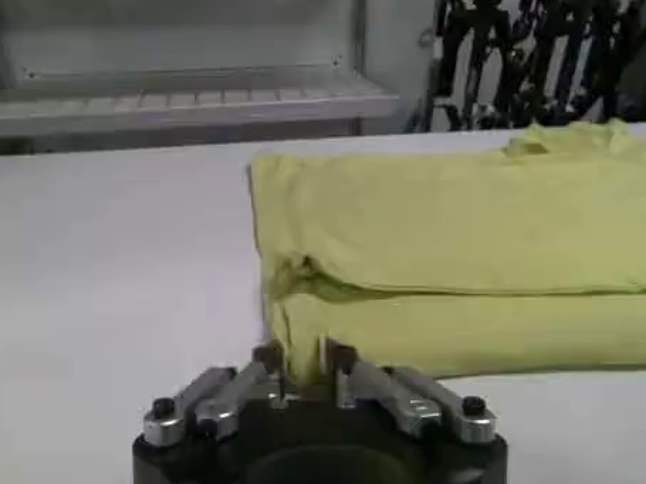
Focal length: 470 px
Prompt: Give the pixel coordinates of the T-shirt. Answer "None" if you can't see it.
Response: (x=487, y=244)

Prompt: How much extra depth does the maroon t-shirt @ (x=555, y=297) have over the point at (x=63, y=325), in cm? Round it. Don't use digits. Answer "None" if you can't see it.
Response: None

Prompt: Give me the range from the camera to the point at (x=165, y=151). [cm] Round it. Don't use digits.
Response: fifty centimetres

Prompt: Depth reading at the point at (x=506, y=121), in cm? Round it. Don't use digits.
Response: one hundred eleven centimetres

